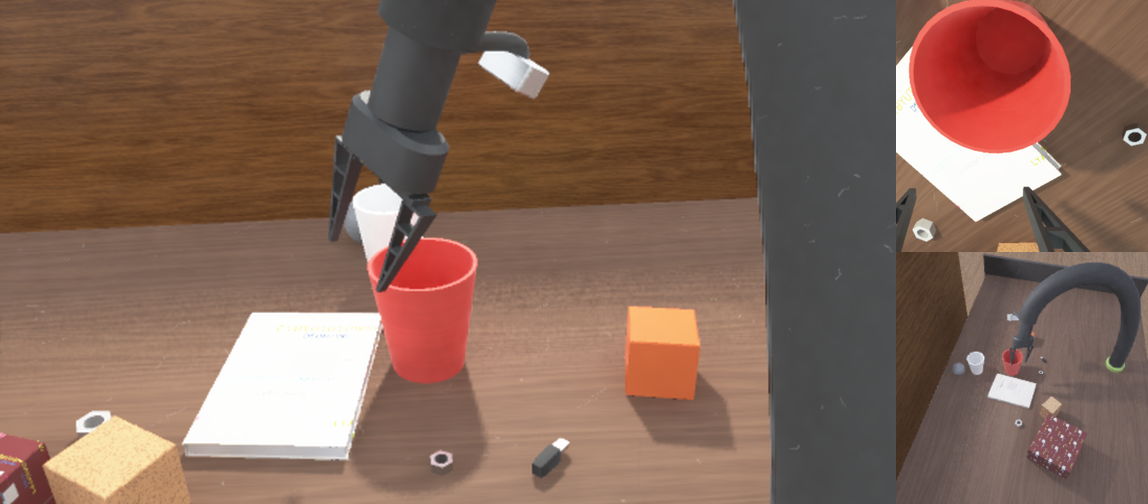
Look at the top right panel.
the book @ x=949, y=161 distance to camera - 303 mm
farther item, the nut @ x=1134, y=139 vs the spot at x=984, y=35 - The nut @ x=1134, y=139
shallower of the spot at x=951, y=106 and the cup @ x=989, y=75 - The spot at x=951, y=106
